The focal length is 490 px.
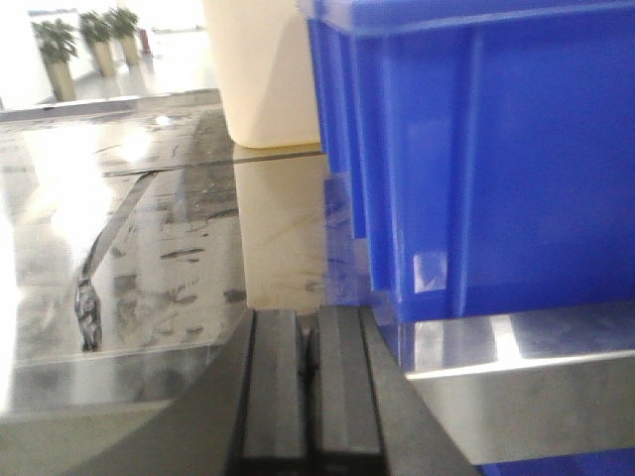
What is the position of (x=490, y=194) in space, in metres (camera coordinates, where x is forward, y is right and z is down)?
(0.225, 0.085, -0.010)

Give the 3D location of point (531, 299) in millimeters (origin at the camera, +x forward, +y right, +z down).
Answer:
(250, 114, 42)

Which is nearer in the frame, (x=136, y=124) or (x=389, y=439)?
(x=389, y=439)

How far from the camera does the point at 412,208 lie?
0.757ft

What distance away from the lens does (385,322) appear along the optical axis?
254 mm

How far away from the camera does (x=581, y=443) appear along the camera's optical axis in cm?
22.8

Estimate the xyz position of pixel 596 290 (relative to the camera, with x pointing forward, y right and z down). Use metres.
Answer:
(0.250, 0.148, 0.037)

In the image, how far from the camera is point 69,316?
30.1 centimetres

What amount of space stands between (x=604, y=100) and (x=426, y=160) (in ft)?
0.256

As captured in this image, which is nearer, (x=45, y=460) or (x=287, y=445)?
(x=287, y=445)

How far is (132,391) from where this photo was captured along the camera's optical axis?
21.7 cm

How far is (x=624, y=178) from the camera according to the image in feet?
0.742

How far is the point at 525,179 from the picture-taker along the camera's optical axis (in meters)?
0.224

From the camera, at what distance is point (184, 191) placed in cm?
48.8

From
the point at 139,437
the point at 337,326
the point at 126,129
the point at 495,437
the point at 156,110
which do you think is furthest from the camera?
the point at 156,110

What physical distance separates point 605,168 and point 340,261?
16.9 centimetres

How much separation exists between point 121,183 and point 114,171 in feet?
0.175

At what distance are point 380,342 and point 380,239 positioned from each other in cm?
16.3

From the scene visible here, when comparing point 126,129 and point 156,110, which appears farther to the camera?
point 156,110

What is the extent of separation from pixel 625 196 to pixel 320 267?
0.178 meters

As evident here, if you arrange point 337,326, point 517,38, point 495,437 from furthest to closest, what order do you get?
point 495,437 > point 517,38 > point 337,326

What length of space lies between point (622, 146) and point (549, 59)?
57 mm

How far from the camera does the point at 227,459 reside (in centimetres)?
6.4
